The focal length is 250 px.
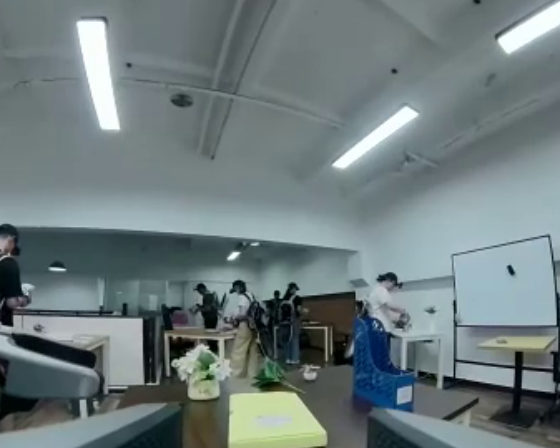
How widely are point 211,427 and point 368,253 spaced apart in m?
4.172

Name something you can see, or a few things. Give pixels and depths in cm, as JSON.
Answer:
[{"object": "file holder", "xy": [381, 365], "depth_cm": 78.7}, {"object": "folder", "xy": [276, 423], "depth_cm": 50.4}]

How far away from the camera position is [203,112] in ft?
10.089

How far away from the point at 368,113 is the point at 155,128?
2.708 m

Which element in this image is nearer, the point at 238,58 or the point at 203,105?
the point at 238,58

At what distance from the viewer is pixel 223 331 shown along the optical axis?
3.433 meters

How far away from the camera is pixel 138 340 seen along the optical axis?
2591 mm

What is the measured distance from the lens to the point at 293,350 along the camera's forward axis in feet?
13.823

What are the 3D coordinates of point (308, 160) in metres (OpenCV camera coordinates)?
(0.443, -1.018, 4.042)

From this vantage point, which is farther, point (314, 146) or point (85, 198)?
point (314, 146)

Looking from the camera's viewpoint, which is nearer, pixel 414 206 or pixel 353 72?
pixel 353 72

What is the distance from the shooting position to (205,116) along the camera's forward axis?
2.970m

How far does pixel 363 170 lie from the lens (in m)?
4.114

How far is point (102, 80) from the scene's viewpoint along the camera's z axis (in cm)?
164.9

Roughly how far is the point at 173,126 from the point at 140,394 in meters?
3.331

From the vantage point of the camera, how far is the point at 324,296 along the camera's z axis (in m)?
5.311

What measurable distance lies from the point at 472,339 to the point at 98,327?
4588mm

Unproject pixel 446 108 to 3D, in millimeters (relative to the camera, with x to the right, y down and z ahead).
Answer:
(1881, -1412, 2617)
